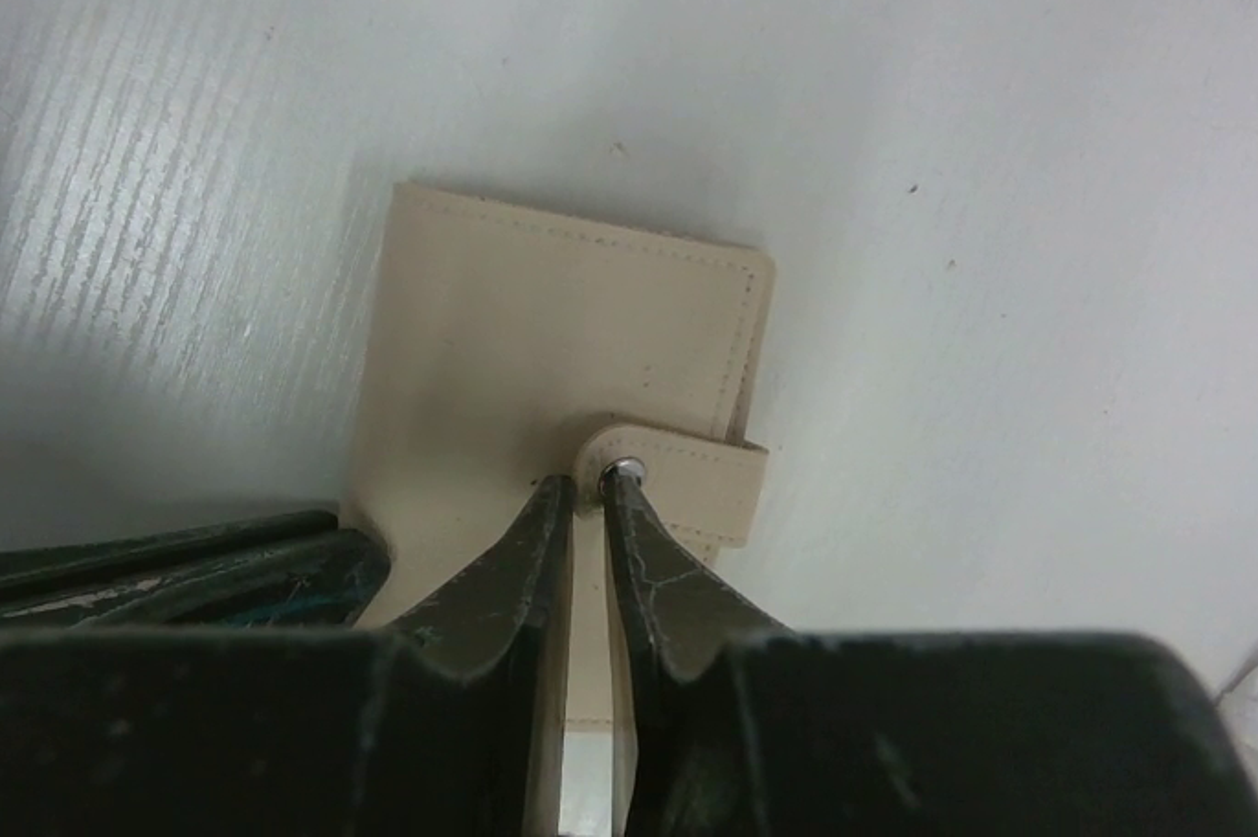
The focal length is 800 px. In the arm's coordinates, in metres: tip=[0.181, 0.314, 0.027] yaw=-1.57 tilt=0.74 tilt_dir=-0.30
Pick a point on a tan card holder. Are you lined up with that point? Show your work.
Tan card holder: at (562, 345)
Where the gripper would land, going straight down: (580, 481)
Offset right in the image ≈ -0.003 m
Offset up in the image ≈ 0.026 m
Image right, in the arm's axes = (cos(yaw), sin(yaw)) = (cos(-1.57), sin(-1.57)) = (0.001, -1.000)
Image up, in the arm's axes = (-sin(yaw), cos(yaw)) = (1.000, 0.001)
Move = offset right * image right + offset up * image up = -0.003 * (0.001, -1.000) + 0.026 * (1.000, 0.001) = (0.026, 0.003) m
Target = tip + move = (0.181, 0.314) + (0.026, 0.003) = (0.207, 0.317) m
Distance to move = sqrt(0.026^2 + 0.003^2) = 0.026 m
Lined up (within 0.02 m)? 0.026 >= 0.02, so no
